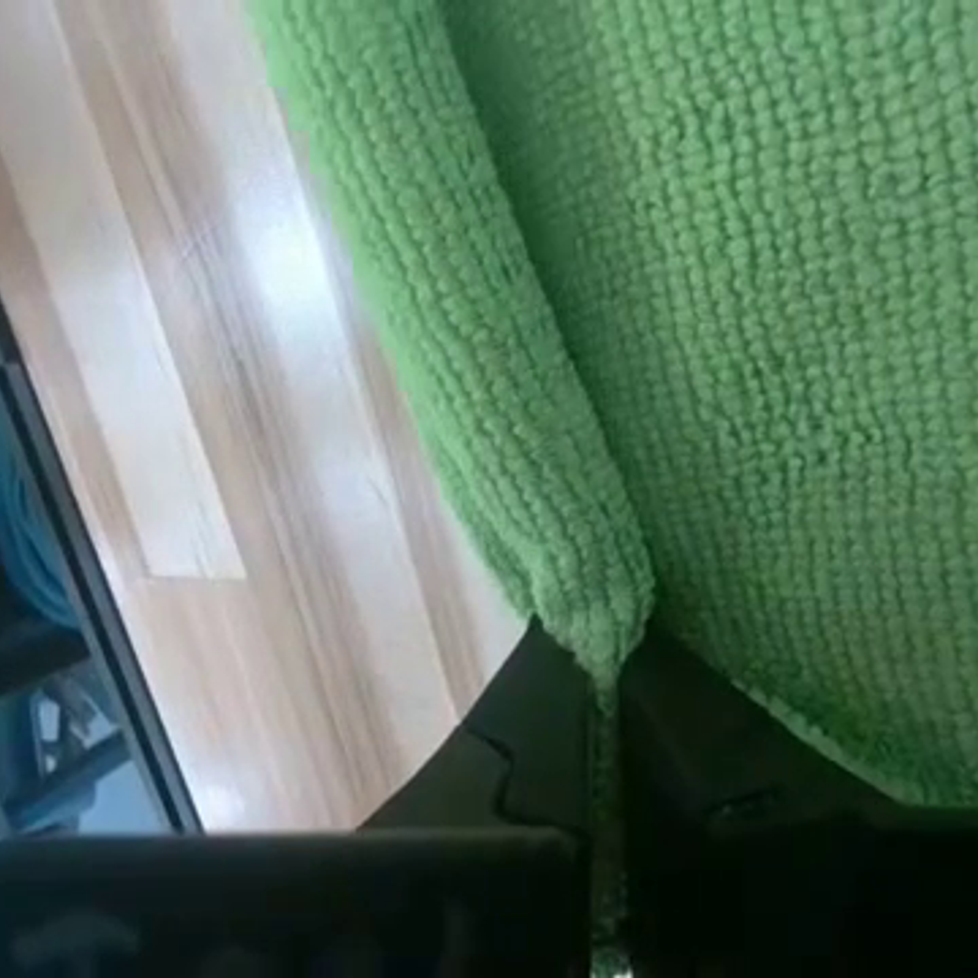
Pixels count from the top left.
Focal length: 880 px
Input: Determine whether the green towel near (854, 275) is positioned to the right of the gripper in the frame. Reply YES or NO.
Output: YES
